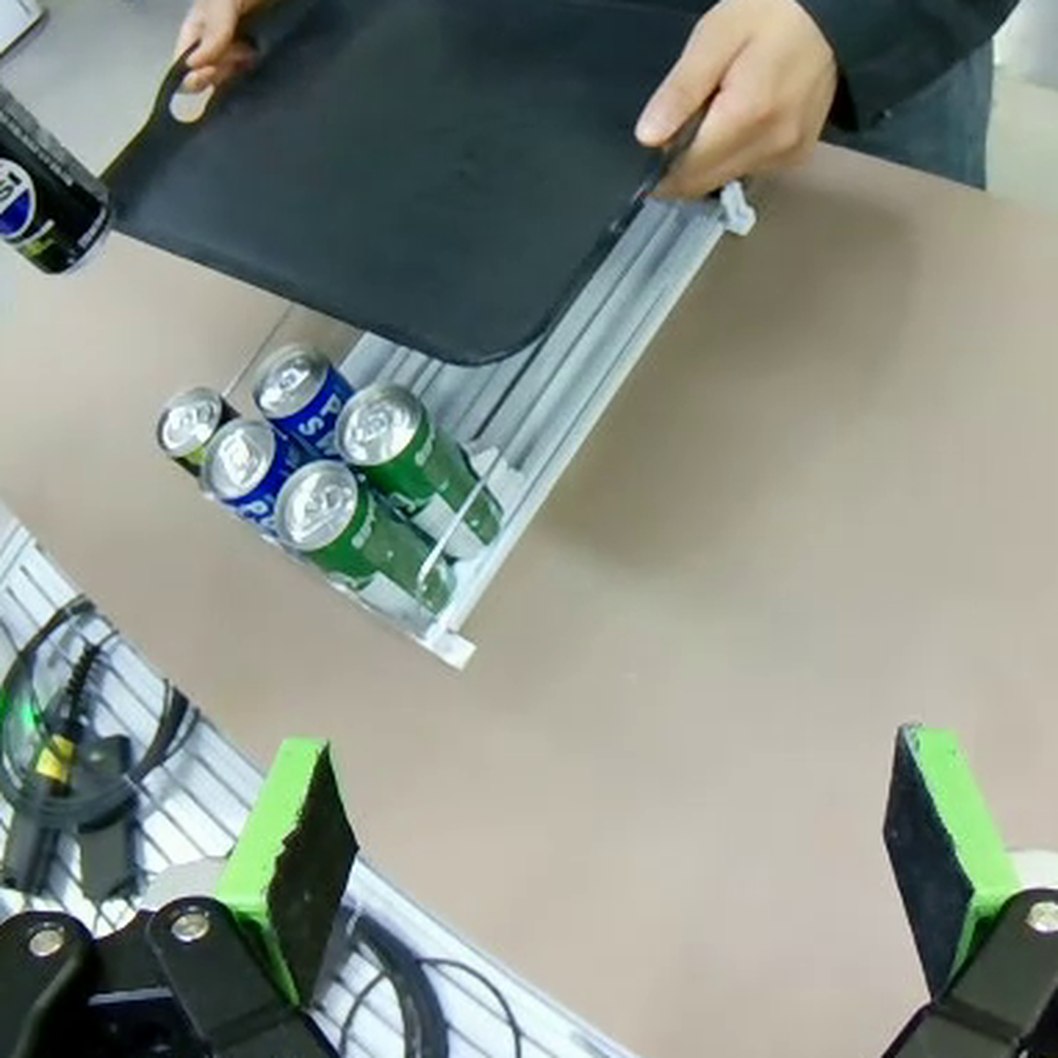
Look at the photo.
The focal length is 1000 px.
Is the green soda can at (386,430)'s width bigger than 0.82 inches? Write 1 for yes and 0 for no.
1
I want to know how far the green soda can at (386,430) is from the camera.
About 20.7 inches
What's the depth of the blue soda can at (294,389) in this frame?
About 21.9 inches
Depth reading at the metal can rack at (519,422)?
About 26.6 inches
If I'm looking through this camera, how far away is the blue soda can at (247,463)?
About 21.3 inches
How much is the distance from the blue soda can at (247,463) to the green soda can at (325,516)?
About 2.8 inches
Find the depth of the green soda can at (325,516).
About 20.1 inches
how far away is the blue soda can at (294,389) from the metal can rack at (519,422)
About 6.6 inches
